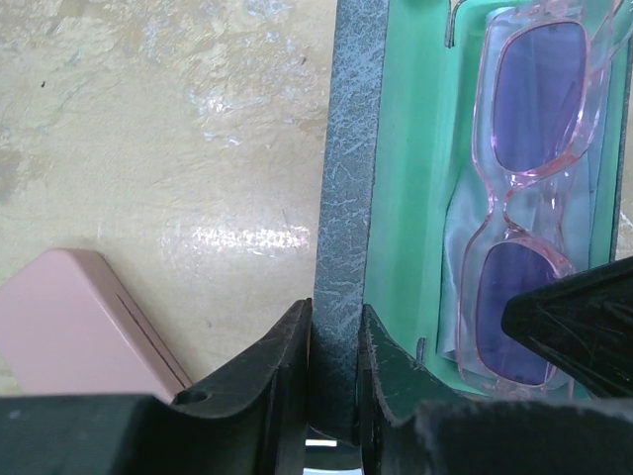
1. The pink-purple translucent sunglasses at 541,99 and pixel 117,84: which one is nearer to the camera?
The pink-purple translucent sunglasses at 541,99.
2. Pixel 416,325 and the pink case at 80,322: which one is nearer to the camera?
Pixel 416,325.
3. Pixel 491,381 and pixel 137,191: which one is nearer to the camera?
Pixel 491,381.
4. Range to pixel 314,122? No need to be exact.
Around 276 mm.
5. depth from camera for pixel 38,191
No need to be exact.
Around 300 mm.
6. Along the viewing direction, how far away is pixel 2,105? No need to be exact.
Around 309 mm.
